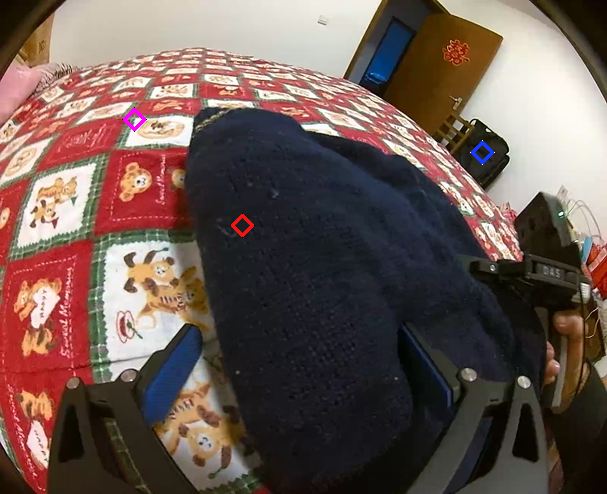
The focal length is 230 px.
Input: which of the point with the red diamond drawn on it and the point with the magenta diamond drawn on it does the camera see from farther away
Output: the point with the magenta diamond drawn on it
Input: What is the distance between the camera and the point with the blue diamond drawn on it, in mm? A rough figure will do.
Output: 1348 mm
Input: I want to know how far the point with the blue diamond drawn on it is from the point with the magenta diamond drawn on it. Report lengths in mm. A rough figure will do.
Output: 2253 mm
